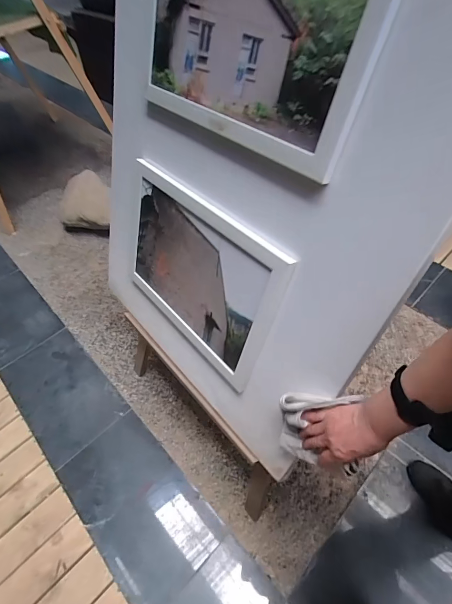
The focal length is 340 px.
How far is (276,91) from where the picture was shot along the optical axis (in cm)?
47.4

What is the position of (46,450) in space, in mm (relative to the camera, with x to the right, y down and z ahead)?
(-599, 497, 1117)

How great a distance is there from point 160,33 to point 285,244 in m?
0.469

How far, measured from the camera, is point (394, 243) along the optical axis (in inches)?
19.79

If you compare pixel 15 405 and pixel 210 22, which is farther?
pixel 15 405

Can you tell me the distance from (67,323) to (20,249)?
2.217ft

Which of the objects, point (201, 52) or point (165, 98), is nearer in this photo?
point (201, 52)

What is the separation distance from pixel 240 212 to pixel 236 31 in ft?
0.860

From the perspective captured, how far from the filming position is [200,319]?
744 millimetres

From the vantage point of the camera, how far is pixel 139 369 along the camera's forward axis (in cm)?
129.9

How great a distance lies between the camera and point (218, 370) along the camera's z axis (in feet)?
2.406

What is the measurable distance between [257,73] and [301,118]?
0.371ft

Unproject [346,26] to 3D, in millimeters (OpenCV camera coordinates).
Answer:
(135, -311, 383)

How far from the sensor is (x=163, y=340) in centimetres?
88.5

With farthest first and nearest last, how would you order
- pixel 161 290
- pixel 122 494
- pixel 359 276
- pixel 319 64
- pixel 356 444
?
pixel 122 494 > pixel 161 290 > pixel 359 276 > pixel 356 444 > pixel 319 64

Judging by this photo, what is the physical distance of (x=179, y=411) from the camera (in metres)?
1.189

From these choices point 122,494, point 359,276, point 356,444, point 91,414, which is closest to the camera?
point 356,444

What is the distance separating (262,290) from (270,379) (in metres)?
0.182

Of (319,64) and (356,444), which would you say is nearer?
(319,64)

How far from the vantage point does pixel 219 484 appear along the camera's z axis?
1024 mm

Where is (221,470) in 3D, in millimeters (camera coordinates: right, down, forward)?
(-13, 528, 1053)

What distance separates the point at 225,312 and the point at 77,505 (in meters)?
0.806

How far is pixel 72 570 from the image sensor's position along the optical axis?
956 mm
